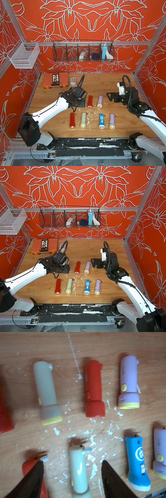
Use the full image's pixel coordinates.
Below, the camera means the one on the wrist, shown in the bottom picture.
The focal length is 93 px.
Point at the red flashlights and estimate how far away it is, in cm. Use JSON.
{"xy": [94, 389], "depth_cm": 20.8}
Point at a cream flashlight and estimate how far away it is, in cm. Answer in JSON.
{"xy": [77, 468], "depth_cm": 20.4}
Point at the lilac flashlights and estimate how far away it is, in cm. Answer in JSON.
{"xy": [129, 382], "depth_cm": 22.7}
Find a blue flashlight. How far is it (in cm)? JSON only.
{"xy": [137, 461], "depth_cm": 22.9}
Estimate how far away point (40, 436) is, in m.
0.22
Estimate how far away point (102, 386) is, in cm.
24.9
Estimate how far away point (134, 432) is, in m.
0.27
